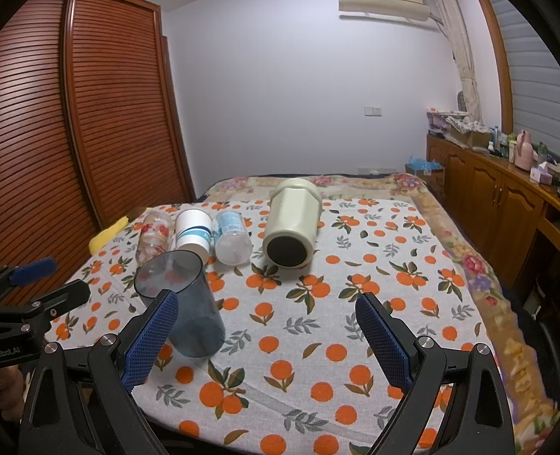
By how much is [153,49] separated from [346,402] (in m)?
1.636

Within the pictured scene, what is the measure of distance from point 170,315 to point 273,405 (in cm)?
13.5

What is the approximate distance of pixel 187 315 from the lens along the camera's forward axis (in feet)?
0.562

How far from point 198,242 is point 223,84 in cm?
218.0

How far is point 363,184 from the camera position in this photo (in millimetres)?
1324

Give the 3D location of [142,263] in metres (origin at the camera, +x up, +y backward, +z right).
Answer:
(-0.059, -0.322, -0.222)

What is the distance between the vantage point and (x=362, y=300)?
0.106 m

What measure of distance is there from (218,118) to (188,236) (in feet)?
7.087

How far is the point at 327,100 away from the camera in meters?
1.873

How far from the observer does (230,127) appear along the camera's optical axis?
2.142 m

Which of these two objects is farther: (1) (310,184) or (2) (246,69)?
(2) (246,69)

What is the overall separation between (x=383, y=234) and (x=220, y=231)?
0.269 metres

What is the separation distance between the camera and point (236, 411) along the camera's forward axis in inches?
5.93

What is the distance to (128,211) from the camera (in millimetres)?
920

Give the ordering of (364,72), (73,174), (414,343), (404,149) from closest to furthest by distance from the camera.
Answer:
1. (414,343)
2. (73,174)
3. (364,72)
4. (404,149)

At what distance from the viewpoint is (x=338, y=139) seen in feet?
6.733

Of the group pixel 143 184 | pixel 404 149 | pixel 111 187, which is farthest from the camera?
pixel 404 149

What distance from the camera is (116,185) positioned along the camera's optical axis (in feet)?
2.750

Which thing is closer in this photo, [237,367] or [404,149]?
[237,367]

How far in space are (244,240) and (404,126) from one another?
2.219 meters

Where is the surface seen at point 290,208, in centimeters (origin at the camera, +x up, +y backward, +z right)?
(2.6, -31.8, 1.4)

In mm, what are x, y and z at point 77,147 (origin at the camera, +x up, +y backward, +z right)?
(314, -594, -781)

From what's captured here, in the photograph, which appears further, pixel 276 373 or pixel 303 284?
pixel 303 284
